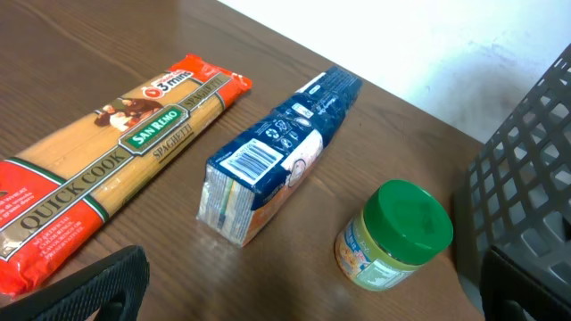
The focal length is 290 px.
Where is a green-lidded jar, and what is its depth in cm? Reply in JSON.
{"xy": [397, 234], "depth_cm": 21.1}
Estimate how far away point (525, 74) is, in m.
0.469
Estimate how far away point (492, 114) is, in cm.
52.6
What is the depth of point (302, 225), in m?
0.289
